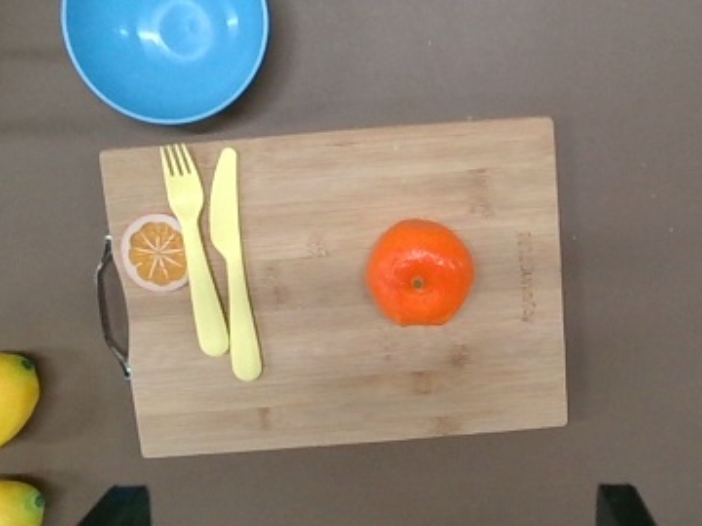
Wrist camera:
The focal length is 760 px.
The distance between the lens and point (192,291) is 56.7 cm.
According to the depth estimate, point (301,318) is 57.2 cm from the camera.
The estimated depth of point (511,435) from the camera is 59.1 cm.
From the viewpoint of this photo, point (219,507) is 62.0 cm away.
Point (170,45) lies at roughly 53.8 cm from the camera.
